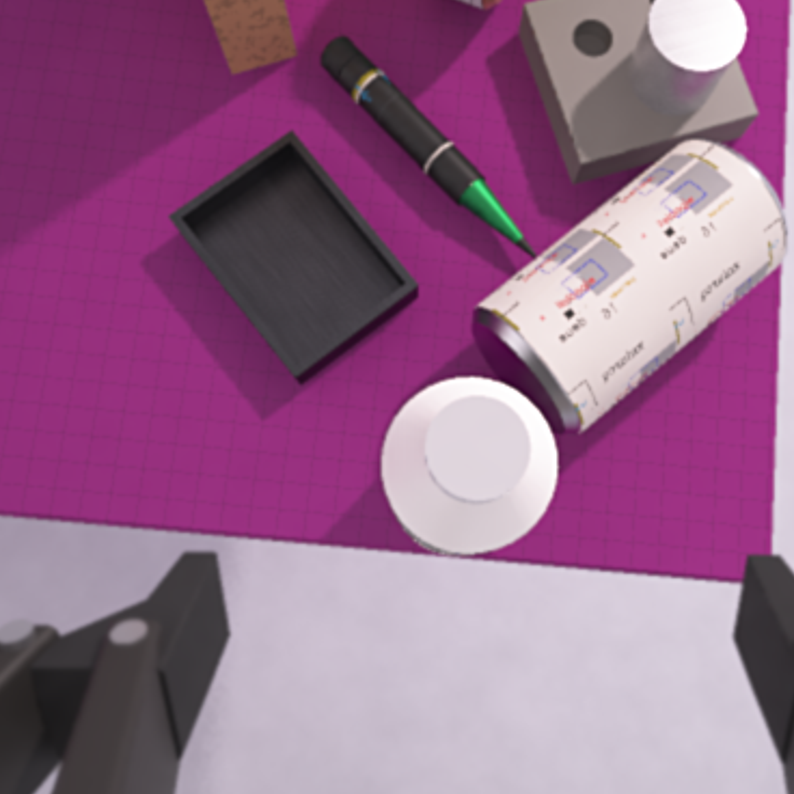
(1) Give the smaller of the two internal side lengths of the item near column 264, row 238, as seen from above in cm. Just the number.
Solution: 5.8
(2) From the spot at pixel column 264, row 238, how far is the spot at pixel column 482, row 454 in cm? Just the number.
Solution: 19.4
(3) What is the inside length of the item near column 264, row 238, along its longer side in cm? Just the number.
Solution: 8.1
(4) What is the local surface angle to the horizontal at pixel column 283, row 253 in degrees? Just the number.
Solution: 0
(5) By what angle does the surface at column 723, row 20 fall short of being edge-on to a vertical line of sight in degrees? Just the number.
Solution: 90
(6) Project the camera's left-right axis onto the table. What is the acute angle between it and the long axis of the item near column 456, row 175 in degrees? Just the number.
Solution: 47
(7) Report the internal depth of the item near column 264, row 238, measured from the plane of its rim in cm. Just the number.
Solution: 1.4
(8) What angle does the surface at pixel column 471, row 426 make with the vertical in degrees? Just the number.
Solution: 90
